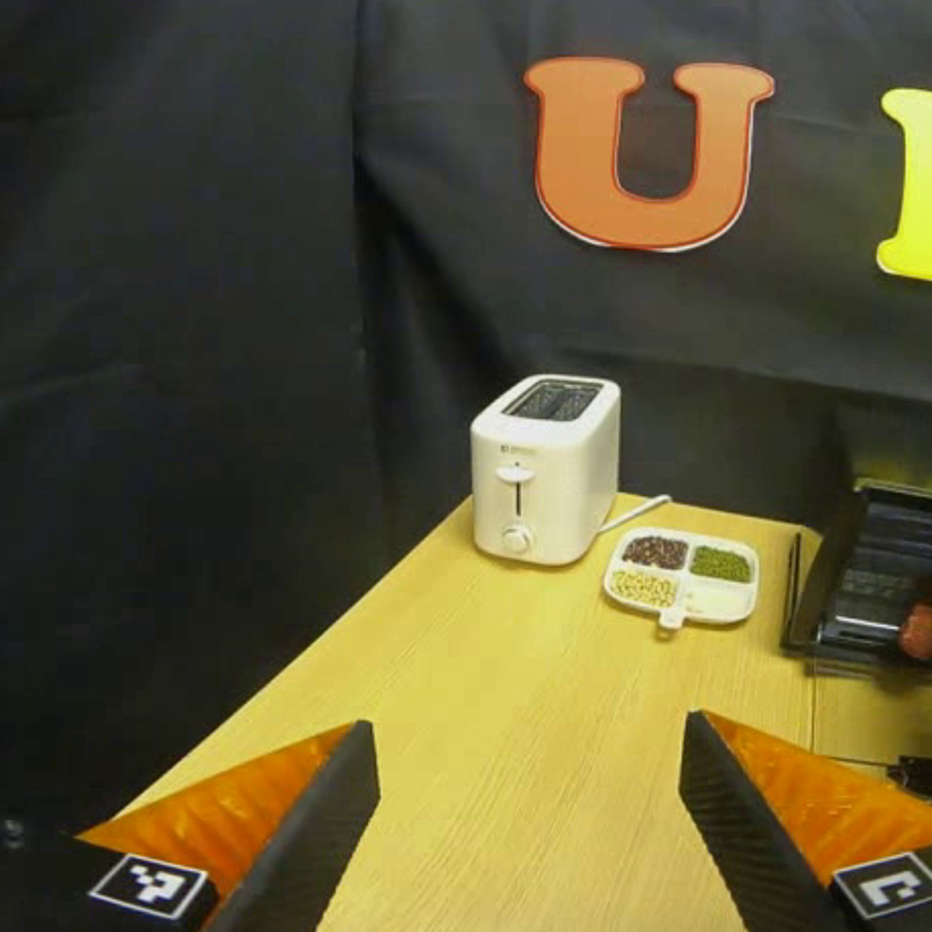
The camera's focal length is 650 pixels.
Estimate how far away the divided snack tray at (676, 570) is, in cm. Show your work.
True span ≈ 15.1 cm
Edges: (607, 567), (755, 594)
Apparent span = √((755 - 607)² + (594 - 567)²) = 150 px
Distance = focal length × true span / apparent span = 650 × 15.1 / 150 = 65.4 cm
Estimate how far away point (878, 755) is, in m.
0.408
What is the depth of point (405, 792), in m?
0.380
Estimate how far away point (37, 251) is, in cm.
49.1
